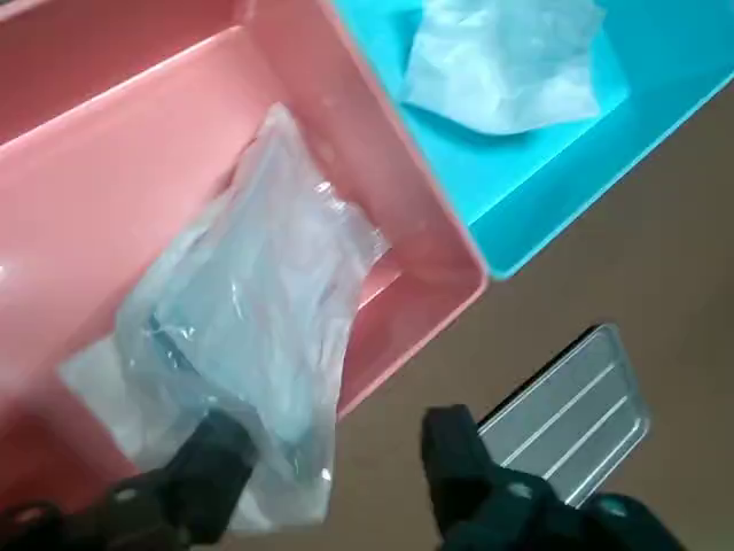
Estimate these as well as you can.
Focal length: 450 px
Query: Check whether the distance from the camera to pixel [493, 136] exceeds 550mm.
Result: No
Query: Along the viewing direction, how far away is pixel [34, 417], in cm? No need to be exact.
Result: I'd estimate 27cm.
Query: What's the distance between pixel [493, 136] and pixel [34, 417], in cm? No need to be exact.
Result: 40cm or so.
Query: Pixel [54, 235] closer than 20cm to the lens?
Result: No
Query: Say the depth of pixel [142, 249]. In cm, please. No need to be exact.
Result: I'd estimate 29cm.
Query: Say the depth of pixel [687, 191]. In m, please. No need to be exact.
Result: It's roughly 0.50m from the lens.
